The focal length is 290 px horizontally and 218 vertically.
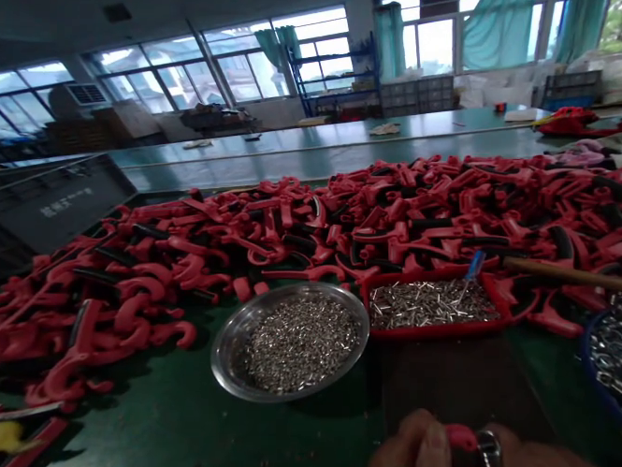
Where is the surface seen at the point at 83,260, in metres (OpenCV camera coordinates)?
(-0.379, 0.055, 0.571)

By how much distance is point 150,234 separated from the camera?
59.0cm

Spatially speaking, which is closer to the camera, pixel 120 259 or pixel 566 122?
pixel 120 259

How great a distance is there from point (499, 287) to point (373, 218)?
273 mm

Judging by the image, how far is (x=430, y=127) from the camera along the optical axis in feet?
17.438

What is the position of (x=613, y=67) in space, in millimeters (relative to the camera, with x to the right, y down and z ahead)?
(4564, -3316, 3400)

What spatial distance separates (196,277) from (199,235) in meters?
0.133

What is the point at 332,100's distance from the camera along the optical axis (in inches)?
208.02

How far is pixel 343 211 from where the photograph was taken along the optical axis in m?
0.622

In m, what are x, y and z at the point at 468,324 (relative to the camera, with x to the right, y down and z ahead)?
(0.190, 0.146, 0.341)

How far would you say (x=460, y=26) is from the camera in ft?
13.452

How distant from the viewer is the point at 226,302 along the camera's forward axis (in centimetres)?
53.4

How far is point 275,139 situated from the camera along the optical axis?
20.963 ft

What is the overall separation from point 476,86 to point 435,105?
2.802 ft

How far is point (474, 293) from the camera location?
1.279 feet

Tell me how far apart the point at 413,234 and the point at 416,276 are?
0.097 metres

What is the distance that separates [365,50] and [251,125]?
10.913 ft

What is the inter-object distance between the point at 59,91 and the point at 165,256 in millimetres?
8331

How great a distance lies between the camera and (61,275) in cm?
53.7
